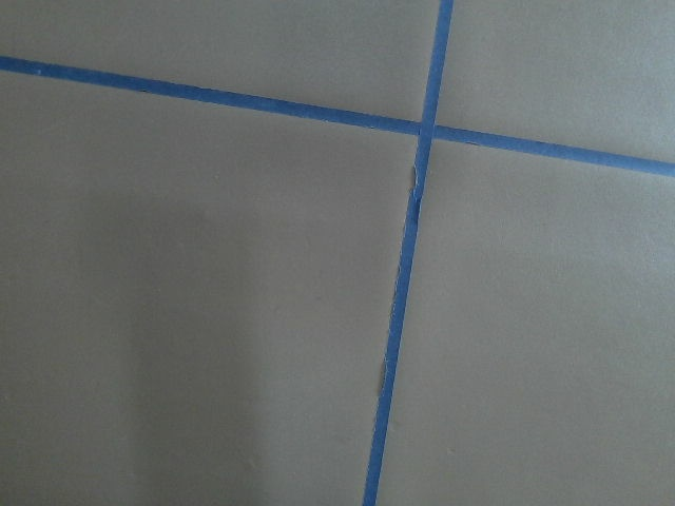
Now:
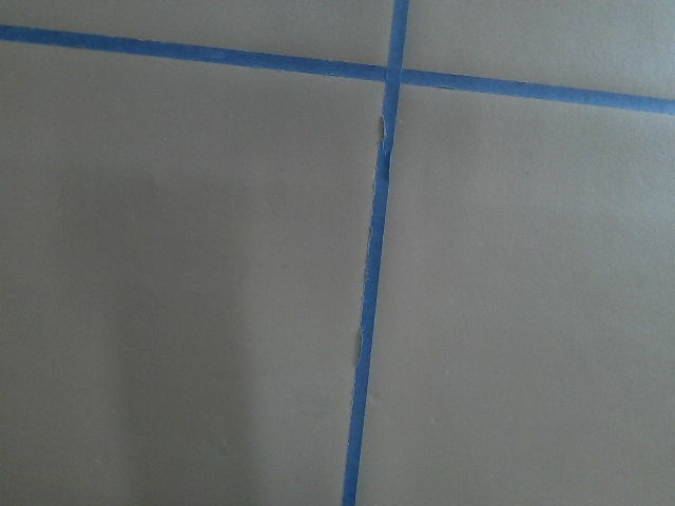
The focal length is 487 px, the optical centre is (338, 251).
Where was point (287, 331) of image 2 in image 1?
[317, 359]
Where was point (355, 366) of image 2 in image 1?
[378, 395]
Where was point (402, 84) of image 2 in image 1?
[433, 139]
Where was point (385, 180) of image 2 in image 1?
[414, 224]
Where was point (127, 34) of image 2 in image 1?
[189, 82]
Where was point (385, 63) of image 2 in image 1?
[419, 119]
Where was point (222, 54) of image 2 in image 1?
[273, 104]
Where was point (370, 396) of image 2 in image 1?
[391, 425]
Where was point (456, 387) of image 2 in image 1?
[471, 419]
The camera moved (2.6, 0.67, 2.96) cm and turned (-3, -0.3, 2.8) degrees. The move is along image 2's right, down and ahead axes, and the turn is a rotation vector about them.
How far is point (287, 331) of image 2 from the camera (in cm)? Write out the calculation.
Same point in image 1: (317, 359)
Lens distortion: small
Corrected for the turn = (317, 359) rotated by (3, 0.3, -2.8) degrees = (324, 333)
Shift in x = 324 - 287 = 37 px
Pixels from centre = 324 - 338 = -14 px
Depth = (focal length * move right - pixels from centre * move ahead) / shift = (487 * 2.6 - (-14) * 2.96) / 37 = (1266.2 - (-41.44)) / 37 = 1307.64 / 37 = 35.3 cm
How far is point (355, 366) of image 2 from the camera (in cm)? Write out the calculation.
Same point in image 1: (378, 395)
Lens distortion: small
Corrected for the turn = (378, 395) rotated by (3, 0.3, -2.8) degrees = (386, 366)
Shift in x = 386 - 355 = 31 px
Pixels from centre = 386 - 338 = 48 px
Depth = (focal length * move right - pixels from centre * move ahead) / shift = (487 * 2.6 - 48 * 2.96) / 31 = (1266.2 - 142.08) / 31 = 1124.12 / 31 = 36.3 cm
